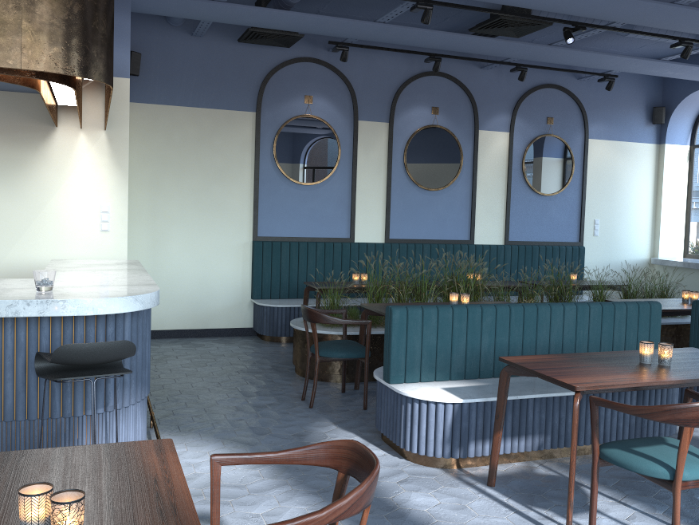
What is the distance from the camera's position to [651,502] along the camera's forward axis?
394 centimetres

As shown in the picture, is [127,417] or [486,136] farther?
[486,136]

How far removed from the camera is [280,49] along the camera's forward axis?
27.6 feet

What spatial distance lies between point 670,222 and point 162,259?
290 inches

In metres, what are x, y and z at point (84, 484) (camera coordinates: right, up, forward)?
(-0.76, -0.64, 2.04)

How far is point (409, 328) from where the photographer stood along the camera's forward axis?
4569 mm

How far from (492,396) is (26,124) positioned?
14.9 ft

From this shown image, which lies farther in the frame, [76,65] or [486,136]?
[486,136]

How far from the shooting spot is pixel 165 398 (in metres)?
5.71

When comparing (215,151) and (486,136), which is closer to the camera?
(215,151)

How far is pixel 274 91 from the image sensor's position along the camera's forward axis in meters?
8.44

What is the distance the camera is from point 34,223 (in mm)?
6207

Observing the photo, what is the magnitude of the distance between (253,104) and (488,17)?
9.79 ft

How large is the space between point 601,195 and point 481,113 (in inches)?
89.2

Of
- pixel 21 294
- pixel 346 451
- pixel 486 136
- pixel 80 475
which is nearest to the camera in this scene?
pixel 80 475

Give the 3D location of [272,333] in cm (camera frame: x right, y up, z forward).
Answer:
(-88, -81, 815)

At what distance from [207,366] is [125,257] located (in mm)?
1314

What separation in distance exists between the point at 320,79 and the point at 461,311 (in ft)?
15.8

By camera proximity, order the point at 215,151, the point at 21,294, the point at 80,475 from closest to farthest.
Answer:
1. the point at 80,475
2. the point at 21,294
3. the point at 215,151

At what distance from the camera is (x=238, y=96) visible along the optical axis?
830 centimetres

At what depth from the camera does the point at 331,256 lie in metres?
8.78

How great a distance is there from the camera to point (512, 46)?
7.80 m

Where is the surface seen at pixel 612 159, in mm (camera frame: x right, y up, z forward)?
(3811, 1484, 10194)
